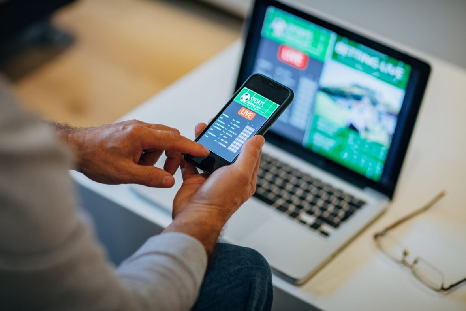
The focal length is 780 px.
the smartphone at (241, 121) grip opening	5 centimeters
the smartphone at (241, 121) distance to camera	89 centimeters
